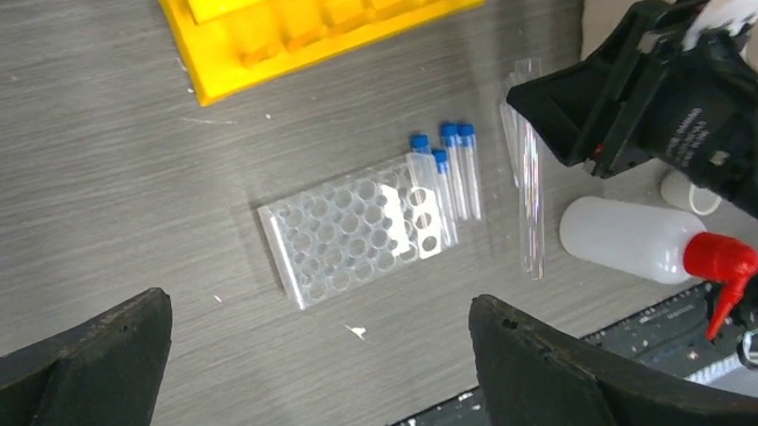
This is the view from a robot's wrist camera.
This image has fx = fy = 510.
Am I, at my fingertips, closer than 0.2 meters to the yellow tube rack at x=249, y=45? nope
Am I, at my fingertips, closer than 0.17 meters to the bottle at x=647, y=241? nope
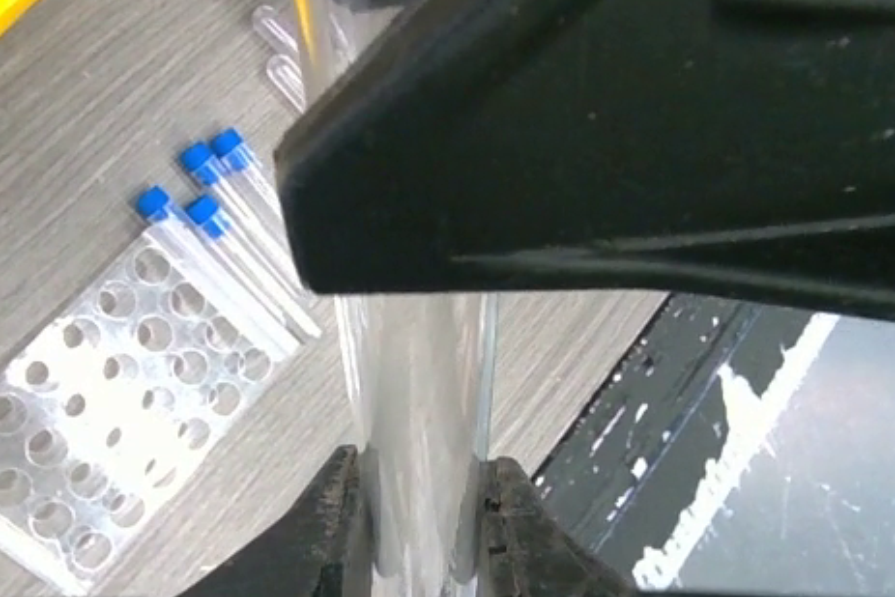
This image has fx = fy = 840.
Am I, at my fingertips, closer than 0.13 meters to the blue screw cap at x=151, y=205? nope
